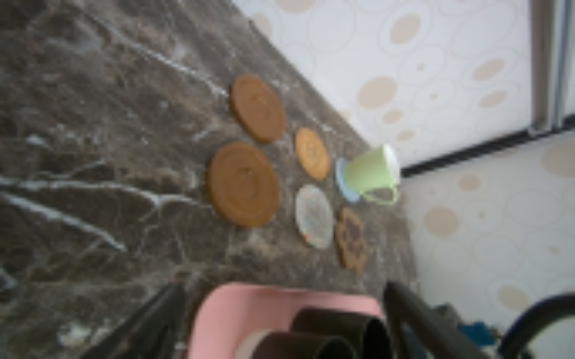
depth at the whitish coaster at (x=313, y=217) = 35.3 cm
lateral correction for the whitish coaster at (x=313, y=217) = Right
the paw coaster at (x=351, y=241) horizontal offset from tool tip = 14.2 cm to the right
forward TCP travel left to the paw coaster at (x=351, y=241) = 25.8 cm
